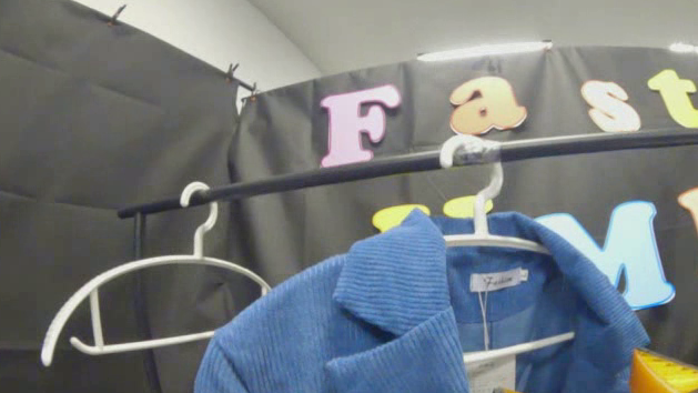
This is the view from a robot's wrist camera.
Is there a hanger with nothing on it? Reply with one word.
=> Yes
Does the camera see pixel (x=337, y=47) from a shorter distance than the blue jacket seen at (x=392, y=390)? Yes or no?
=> No.
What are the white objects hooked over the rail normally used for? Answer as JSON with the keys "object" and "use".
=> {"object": "clothes hanger", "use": "hanging up clothes"}
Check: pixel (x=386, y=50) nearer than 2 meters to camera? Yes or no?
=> No.
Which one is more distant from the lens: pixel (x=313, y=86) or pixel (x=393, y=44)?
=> pixel (x=393, y=44)
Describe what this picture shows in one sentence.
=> A blue corduroy jacket and an empty white hanger hang from a black rail, in front of a black cloth backdrop decorated with colourful letters.
